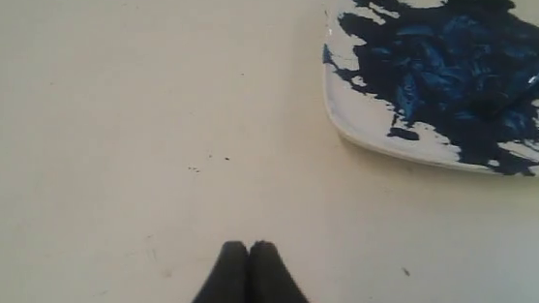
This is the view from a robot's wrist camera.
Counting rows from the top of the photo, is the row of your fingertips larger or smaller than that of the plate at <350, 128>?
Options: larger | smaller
larger
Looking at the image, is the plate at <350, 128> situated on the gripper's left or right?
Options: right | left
right
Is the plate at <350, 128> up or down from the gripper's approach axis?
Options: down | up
down
